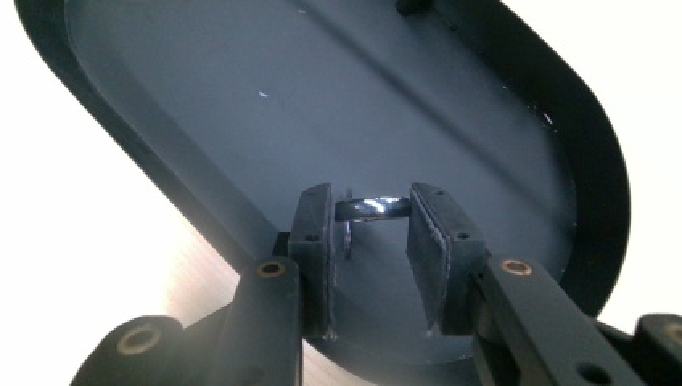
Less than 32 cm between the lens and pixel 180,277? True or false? true
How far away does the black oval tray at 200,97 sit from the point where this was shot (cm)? approximately 16.9 cm
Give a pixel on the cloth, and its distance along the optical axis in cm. no cloth in this image
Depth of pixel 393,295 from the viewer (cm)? approximately 15.8 cm
